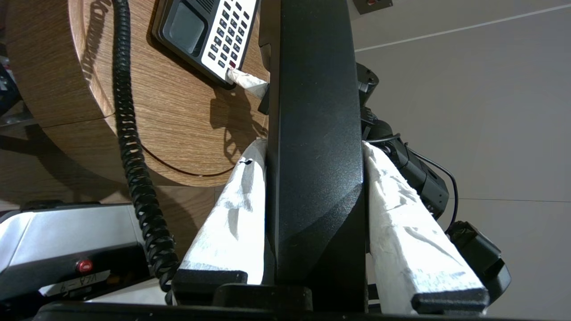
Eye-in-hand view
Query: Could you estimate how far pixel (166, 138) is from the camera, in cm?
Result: 40.9 centimetres
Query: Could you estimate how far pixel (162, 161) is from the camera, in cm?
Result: 40.1 centimetres
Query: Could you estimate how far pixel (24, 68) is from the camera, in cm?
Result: 35.8 centimetres
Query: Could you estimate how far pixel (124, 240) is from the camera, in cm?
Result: 69.0 centimetres
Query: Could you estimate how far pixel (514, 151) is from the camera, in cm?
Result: 82.0 centimetres
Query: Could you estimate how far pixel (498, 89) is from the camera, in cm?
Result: 84.5 centimetres
